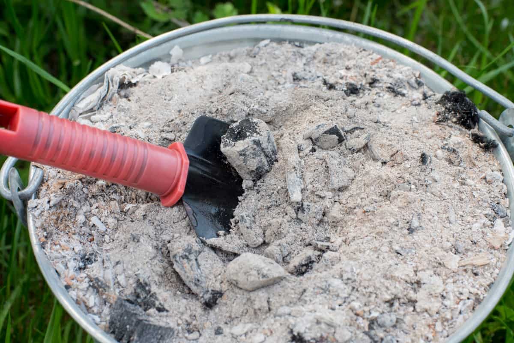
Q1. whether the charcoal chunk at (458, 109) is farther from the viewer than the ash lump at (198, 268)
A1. Yes

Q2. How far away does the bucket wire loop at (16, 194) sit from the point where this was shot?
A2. ~44.4 centimeters

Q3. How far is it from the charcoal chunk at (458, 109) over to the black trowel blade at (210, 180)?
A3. ~17.9 centimeters

